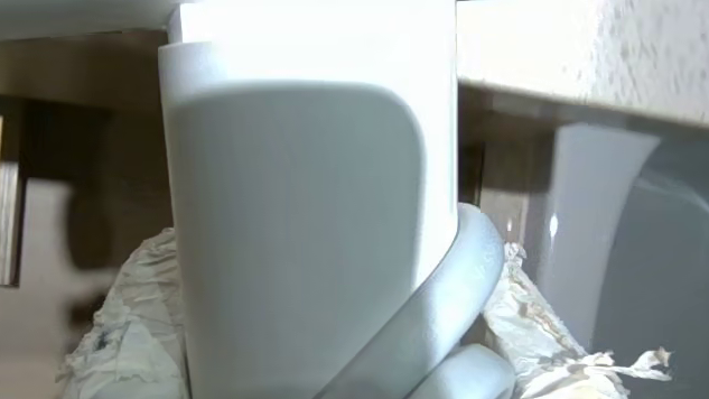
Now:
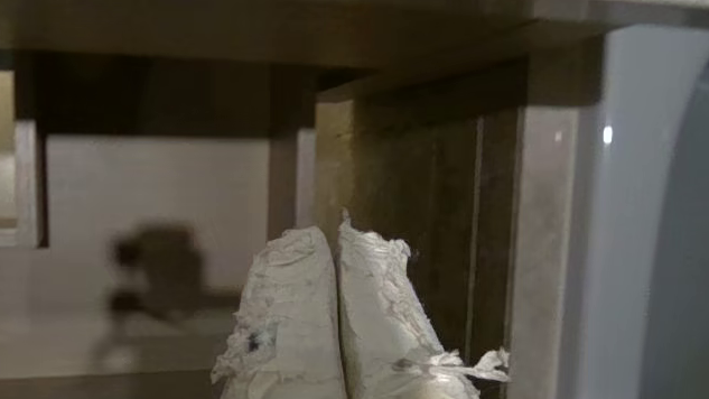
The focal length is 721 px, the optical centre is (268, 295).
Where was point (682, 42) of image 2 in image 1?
[622, 143]
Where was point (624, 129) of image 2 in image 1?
[568, 218]
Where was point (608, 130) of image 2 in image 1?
[555, 217]
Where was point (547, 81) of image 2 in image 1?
[501, 168]
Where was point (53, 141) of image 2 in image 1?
[33, 185]
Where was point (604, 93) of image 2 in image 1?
[552, 183]
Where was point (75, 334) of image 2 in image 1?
[36, 375]
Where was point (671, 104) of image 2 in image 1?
[611, 199]
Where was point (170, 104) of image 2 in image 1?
[150, 161]
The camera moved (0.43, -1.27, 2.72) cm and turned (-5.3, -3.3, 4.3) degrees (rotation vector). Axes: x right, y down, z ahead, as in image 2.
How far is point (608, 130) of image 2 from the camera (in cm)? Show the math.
In image 1: (555, 217)
Lens distortion: small
With the camera's turn undone = (555, 217) rotated by (5.3, 3.3, -4.3) degrees = (600, 122)
Disparity in x = 600 - 608 = -8 px, too small to triangulate
Depth ≈ 56.5 cm
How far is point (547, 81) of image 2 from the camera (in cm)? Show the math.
In image 1: (501, 168)
Lens distortion: small
With the camera's turn undone = (501, 168) rotated by (5.3, 3.3, -4.3) degrees = (540, 75)
Disparity in x = 540 - 547 = -7 px, too small to triangulate
Depth ≈ 55.2 cm
